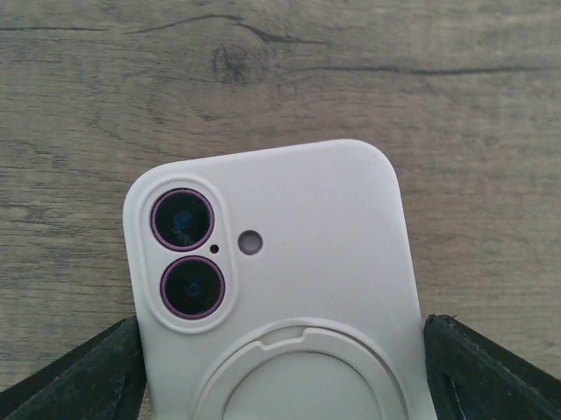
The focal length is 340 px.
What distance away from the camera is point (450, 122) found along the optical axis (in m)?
0.107

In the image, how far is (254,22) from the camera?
0.106m

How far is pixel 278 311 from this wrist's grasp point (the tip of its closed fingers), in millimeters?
12

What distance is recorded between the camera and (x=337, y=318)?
8.9 centimetres

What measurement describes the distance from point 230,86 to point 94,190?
0.051m

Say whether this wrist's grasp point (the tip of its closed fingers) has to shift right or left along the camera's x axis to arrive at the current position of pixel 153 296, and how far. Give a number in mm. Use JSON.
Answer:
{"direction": "left", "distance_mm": 34}

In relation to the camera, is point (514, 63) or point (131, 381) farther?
point (514, 63)

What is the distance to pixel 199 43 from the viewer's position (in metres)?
0.105

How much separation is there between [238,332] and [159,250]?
0.029 m

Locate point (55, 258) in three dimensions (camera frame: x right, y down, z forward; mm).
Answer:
(-67, 13, 100)

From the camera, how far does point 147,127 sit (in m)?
0.103

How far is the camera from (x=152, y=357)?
8.6 cm

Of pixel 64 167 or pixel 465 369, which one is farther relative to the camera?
pixel 64 167

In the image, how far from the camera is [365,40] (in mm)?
107

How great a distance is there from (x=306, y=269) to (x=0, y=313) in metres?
0.090

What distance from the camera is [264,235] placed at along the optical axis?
3.45 inches

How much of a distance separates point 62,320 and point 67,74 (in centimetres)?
7.4

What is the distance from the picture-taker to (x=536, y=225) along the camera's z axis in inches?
4.19

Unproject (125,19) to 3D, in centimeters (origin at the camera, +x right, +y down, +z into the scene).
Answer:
(-4.9, -6.0, 10.5)

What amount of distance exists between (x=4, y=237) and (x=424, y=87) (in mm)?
135

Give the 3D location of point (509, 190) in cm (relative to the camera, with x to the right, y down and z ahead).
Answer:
(7.1, -0.7, 10.7)

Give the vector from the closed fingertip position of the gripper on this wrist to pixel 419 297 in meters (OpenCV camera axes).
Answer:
(0.041, -0.009, 0.009)

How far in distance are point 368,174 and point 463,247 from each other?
0.136 feet
